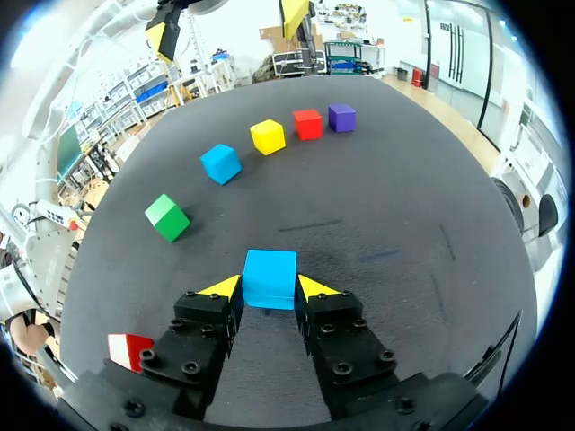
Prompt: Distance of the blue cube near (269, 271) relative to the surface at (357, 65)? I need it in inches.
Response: approx 171.9 in

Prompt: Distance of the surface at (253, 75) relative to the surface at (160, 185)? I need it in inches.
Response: approx 159.7 in

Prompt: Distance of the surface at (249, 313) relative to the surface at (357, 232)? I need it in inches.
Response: approx 4.1 in

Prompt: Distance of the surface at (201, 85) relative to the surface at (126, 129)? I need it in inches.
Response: approx 118.6 in

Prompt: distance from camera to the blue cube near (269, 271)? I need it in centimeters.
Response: Maybe 9.9 cm.

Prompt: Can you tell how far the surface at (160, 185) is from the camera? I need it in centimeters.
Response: 22.9 cm or so.

